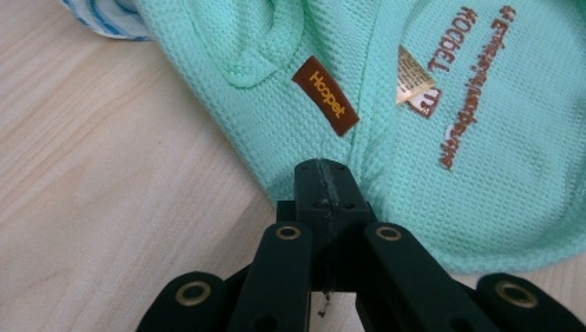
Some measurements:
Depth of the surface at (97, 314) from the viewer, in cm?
9.7
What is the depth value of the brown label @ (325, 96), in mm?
106
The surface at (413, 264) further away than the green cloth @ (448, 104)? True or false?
False
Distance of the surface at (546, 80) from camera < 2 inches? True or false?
False
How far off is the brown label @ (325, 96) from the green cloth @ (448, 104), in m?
0.051
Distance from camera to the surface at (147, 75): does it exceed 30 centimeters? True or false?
False
